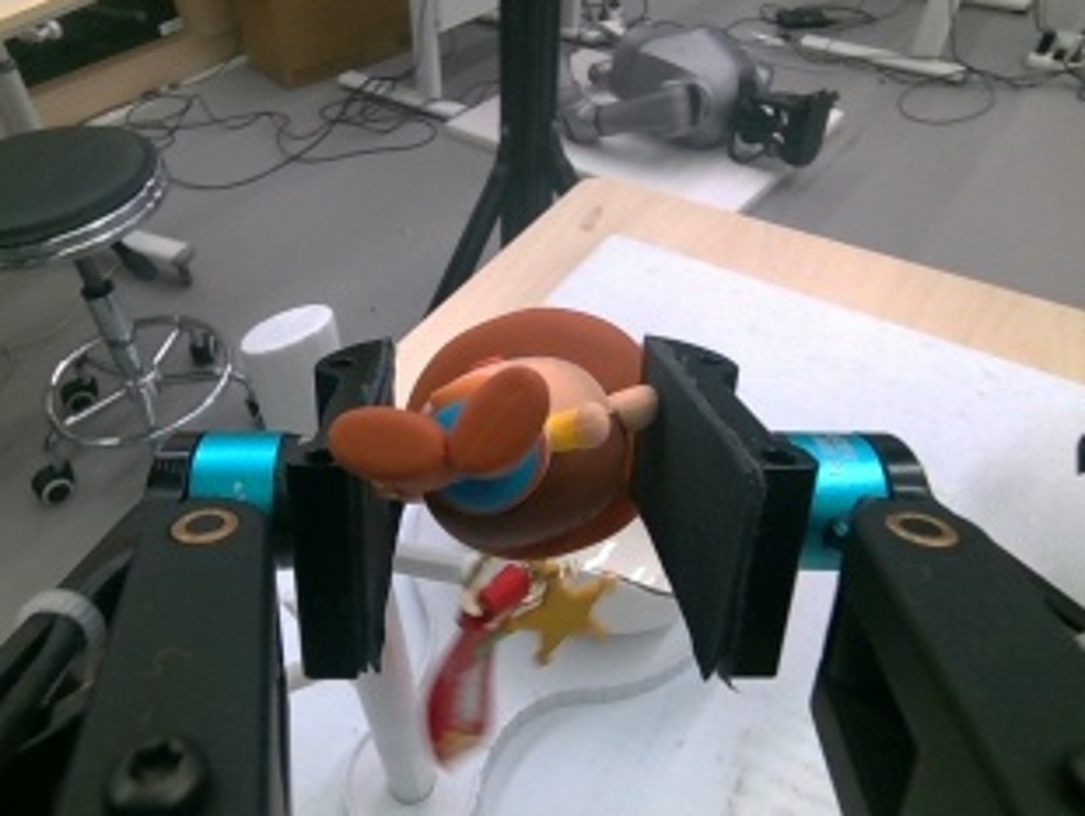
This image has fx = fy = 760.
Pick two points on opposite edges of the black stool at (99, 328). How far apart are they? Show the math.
Physical span: about 49.7 cm
Edge pixels: (17, 139), (148, 441)
Span in pixels = sqrt((148 - 17)^2 + (441 - 139)^2) = 329 px
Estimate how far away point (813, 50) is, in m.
2.370
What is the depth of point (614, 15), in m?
2.611
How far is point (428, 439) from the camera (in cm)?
8.1
